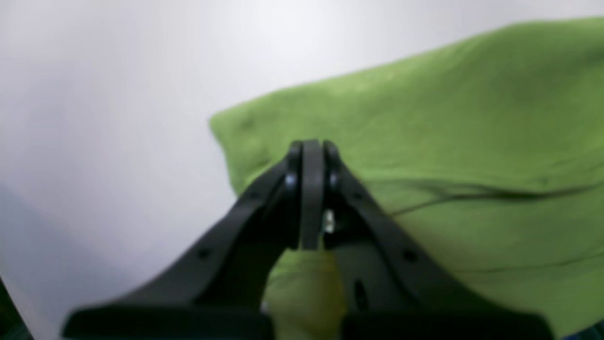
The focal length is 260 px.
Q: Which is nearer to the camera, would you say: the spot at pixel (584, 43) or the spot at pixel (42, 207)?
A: the spot at pixel (584, 43)
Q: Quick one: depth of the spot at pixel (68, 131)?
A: 18.8 centimetres
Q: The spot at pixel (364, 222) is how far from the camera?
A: 7.6 centimetres
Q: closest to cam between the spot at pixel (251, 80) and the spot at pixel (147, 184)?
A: the spot at pixel (251, 80)
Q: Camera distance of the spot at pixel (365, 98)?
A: 14.5 centimetres
